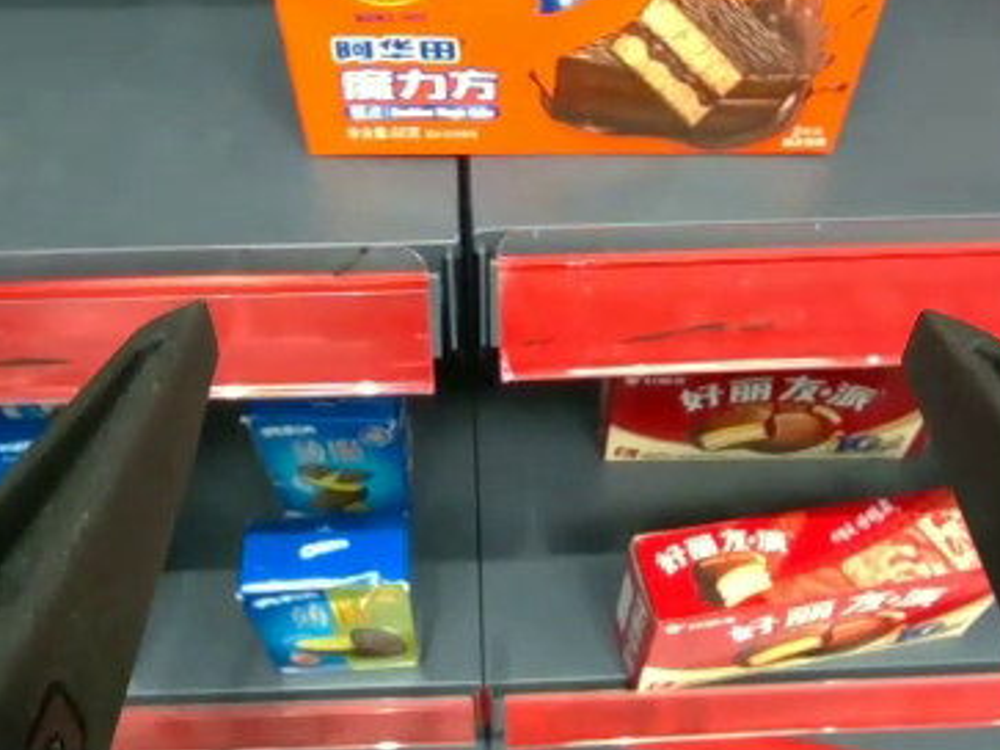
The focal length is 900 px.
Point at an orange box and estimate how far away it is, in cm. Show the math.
Location: (541, 9)
Endpoints: (279, 11), (880, 11)
Size in pixels = 880 - 279 = 601 px
Actual size ≈ 17.6 cm
Distance from the camera = focal length × actual size / size in pixels = 900 × 17.6 / 601 = 26.4 cm
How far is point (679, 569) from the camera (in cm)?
53.6
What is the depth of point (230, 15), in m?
0.34
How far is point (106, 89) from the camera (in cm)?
32.1
